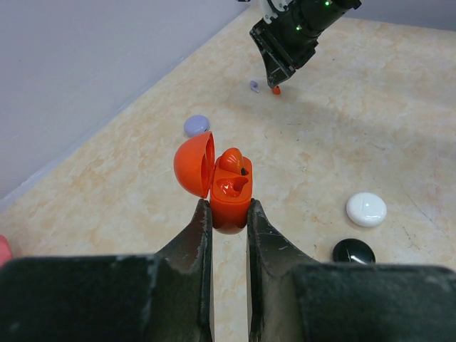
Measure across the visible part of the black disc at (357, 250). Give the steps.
Real size ≈ 4.4 cm
Edges: (333, 249), (372, 252)
Size in the image = √((372 - 333)² + (252 - 249)²) = 39 px
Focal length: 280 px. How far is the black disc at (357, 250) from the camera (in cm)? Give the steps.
Depth = focal length · real size / size in the image = 280 · 4.4 / 39 = 31.6 cm
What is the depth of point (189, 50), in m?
0.730
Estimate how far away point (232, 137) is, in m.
0.517
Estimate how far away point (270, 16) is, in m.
0.421
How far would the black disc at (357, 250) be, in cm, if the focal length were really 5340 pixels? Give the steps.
Depth = focal length · real size / size in the image = 5340 · 4.4 / 39 = 602.5 cm
